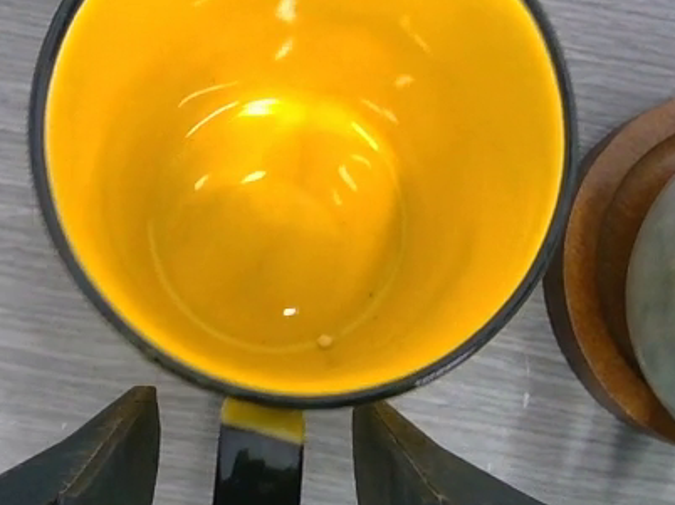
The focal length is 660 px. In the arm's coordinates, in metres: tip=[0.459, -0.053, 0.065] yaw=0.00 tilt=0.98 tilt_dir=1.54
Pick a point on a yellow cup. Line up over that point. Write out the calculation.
Yellow cup: pixel (304, 128)
Where the gripper would land: (252, 406)
Offset right in the image ≈ 0.010 m
Offset up in the image ≈ 0.062 m
Image right, in the arm's axes = (cos(yaw), sin(yaw)) = (cos(0.00), sin(0.00)) = (1.000, 0.000)
Image up, in the arm's axes = (-sin(yaw), cos(yaw)) = (0.000, 1.000)
Move = offset right × image right + offset up × image up = 0.010 × (1.000, 0.000) + 0.062 × (0.000, 1.000) = (0.010, 0.062) m
Target = tip + move = (0.459, -0.053) + (0.010, 0.062) = (0.469, 0.009) m
Distance to move = √(0.010² + 0.062²) = 0.063 m
Lined up to begin with (within 0.02 m)? 0.063 ≥ 0.02, so no
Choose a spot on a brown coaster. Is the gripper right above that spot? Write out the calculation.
Brown coaster: pixel (637, 160)
Where the gripper would land: (252, 406)
Offset right in the image ≈ 0.112 m
Offset up in the image ≈ 0.072 m
Image right, in the arm's axes = (cos(yaw), sin(yaw)) = (cos(0.00), sin(0.00)) = (1.000, 0.000)
Image up, in the arm's axes = (-sin(yaw), cos(yaw)) = (0.000, 1.000)
Move = offset right × image right + offset up × image up = 0.112 × (1.000, 0.000) + 0.072 × (0.000, 1.000) = (0.112, 0.072) m
Target = tip + move = (0.459, -0.053) + (0.112, 0.072) = (0.571, 0.019) m
Distance to move = √(0.112² + 0.072²) = 0.133 m
Lined up (within 0.02 m)? 0.133 ≥ 0.02, so no
